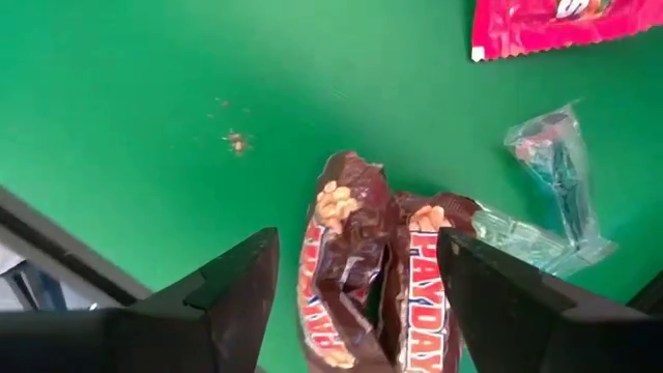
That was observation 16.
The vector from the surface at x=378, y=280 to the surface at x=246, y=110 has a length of 3.4 inches.
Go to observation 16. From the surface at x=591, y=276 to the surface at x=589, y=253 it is 1.0 inches.
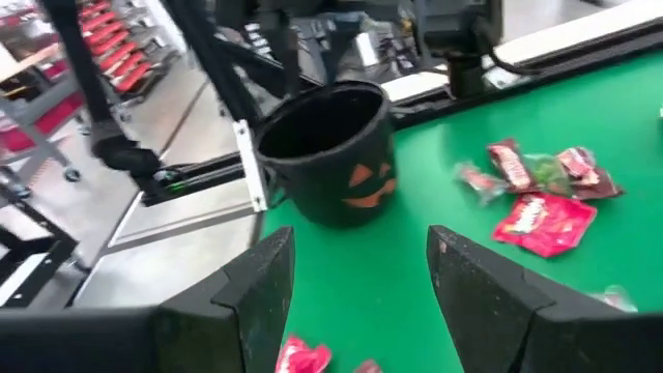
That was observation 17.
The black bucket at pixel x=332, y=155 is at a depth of 13.1 inches.
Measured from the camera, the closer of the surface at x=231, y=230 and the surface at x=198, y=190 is the surface at x=198, y=190.
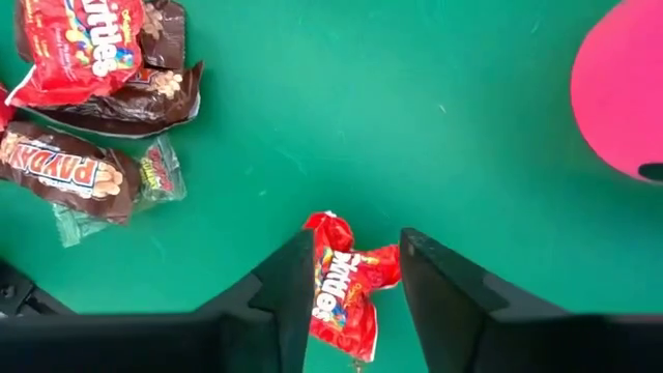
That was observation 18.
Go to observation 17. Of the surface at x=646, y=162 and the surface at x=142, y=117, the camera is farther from the surface at x=142, y=117.
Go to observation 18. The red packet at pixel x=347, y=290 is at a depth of 6.9 inches.
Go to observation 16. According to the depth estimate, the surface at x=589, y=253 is 6.0 inches from the camera.
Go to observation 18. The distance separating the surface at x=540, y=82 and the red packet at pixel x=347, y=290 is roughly 6.3 inches.
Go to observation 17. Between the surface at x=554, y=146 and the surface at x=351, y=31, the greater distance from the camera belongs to the surface at x=554, y=146.
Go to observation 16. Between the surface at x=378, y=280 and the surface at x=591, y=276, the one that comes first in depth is the surface at x=378, y=280.
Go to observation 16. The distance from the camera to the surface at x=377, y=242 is 4.7 inches.
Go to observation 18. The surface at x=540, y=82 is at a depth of 7.6 inches.
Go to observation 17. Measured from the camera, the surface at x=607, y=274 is 11.6 inches away.
